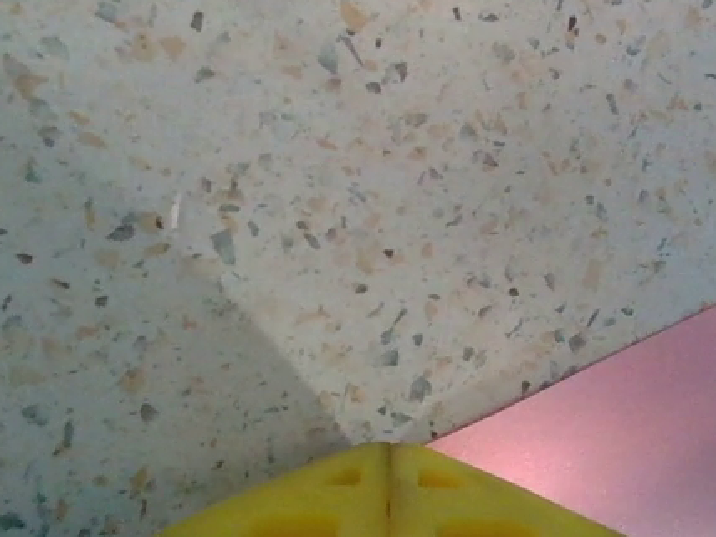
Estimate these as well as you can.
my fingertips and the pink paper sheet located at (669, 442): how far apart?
58 mm
